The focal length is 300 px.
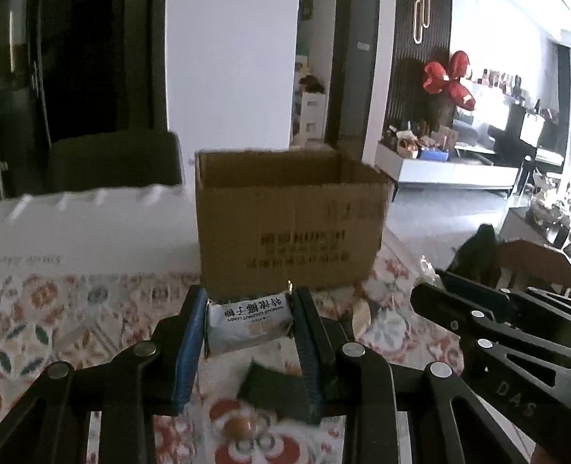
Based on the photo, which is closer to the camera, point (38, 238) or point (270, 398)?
point (270, 398)

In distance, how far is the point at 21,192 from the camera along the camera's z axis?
1237 mm

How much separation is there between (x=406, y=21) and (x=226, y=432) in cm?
273.0

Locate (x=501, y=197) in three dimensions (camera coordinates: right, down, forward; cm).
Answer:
(259.3, -36.1, 284.5)

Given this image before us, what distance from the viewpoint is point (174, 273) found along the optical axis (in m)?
0.398

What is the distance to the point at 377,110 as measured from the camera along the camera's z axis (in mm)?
2418

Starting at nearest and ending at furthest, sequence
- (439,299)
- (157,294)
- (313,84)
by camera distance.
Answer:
(439,299), (157,294), (313,84)

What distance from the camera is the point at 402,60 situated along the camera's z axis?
2060 mm

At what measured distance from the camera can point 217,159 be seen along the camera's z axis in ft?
1.336

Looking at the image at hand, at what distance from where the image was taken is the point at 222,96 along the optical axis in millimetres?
1228

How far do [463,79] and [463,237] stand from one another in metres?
1.508

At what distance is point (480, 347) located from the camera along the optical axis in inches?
3.82

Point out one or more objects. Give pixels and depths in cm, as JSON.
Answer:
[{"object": "dark green packet", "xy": [276, 388], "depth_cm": 26.4}, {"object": "white candy packet", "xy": [250, 322], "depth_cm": 11.2}, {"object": "orange sweet", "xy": [239, 426], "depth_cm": 22.2}, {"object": "open cardboard box", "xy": [291, 224], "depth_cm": 32.7}]

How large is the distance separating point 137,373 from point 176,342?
1.7 centimetres

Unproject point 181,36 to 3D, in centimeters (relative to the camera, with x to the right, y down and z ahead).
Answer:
(-42.4, -84.2, 101.5)

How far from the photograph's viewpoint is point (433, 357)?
316mm

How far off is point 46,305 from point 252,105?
1230mm

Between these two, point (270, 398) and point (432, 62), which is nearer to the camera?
point (270, 398)
